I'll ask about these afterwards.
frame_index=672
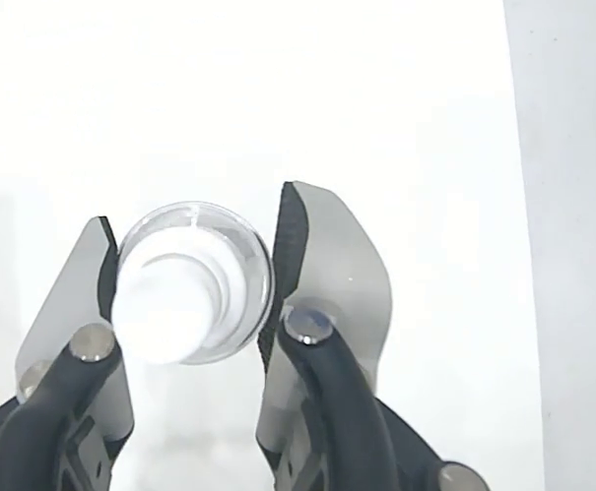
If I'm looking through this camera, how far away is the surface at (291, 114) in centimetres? 21.1 cm from the camera.
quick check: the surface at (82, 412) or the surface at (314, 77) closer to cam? the surface at (82, 412)
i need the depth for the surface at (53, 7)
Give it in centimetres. That's 21.2 cm.
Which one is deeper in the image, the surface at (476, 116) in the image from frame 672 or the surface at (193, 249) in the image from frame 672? My answer is the surface at (476, 116) in the image from frame 672.
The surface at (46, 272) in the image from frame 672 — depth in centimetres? Estimated at 21.4 cm.
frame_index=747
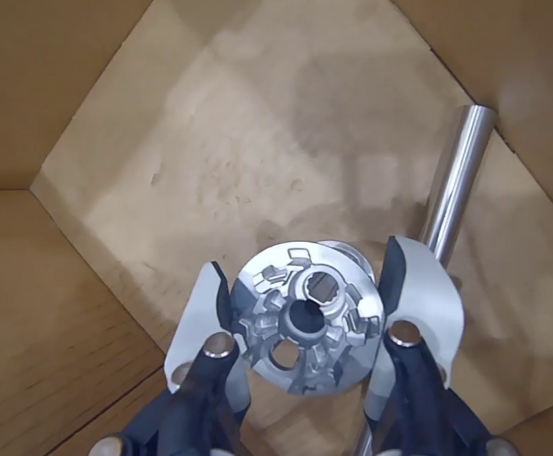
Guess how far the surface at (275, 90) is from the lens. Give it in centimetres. Estimated at 16.0 cm.
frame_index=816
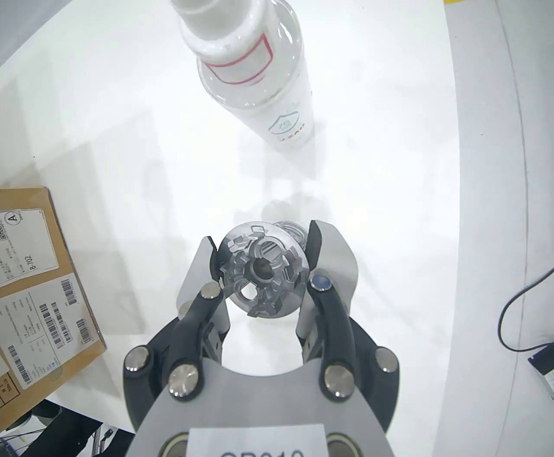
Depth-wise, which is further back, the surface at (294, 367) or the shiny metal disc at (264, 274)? It would be the surface at (294, 367).
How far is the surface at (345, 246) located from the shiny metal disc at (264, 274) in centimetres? Just about 4.2 cm.
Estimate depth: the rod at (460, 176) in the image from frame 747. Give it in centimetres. It's roughly 12.9 cm from the lens.
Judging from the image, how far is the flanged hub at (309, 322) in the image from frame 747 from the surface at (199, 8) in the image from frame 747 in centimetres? approx 15.8 cm
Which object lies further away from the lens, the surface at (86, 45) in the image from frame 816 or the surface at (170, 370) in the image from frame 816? The surface at (86, 45) in the image from frame 816 is the more distant one.
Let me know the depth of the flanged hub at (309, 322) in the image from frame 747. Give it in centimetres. 10.9 cm.
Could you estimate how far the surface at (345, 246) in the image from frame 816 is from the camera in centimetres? Looks like 9.9 cm.
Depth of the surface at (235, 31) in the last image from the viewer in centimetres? 4.9 cm or so.
